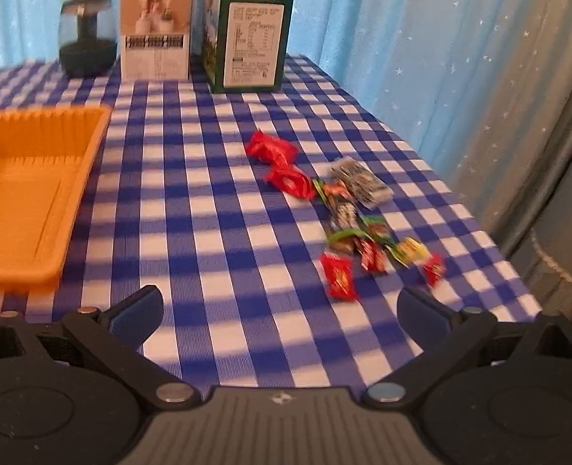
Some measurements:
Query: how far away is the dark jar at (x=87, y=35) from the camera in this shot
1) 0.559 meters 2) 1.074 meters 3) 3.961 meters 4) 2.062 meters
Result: 1) 0.559 meters
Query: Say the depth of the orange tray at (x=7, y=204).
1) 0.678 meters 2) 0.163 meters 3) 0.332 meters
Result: 3) 0.332 meters
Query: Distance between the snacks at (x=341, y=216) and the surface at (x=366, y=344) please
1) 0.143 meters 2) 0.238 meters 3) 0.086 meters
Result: 1) 0.143 meters
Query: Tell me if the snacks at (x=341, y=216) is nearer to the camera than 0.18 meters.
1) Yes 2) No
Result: 2) No
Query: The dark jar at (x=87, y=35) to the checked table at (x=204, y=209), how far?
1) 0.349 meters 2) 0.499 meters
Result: 2) 0.499 meters
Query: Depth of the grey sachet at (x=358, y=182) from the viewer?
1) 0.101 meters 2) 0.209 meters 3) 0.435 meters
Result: 3) 0.435 meters
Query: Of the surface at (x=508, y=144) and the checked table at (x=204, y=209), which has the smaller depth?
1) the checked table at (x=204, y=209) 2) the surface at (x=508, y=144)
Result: 1) the checked table at (x=204, y=209)
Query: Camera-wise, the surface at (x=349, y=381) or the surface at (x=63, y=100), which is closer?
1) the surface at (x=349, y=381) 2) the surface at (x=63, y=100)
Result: 1) the surface at (x=349, y=381)
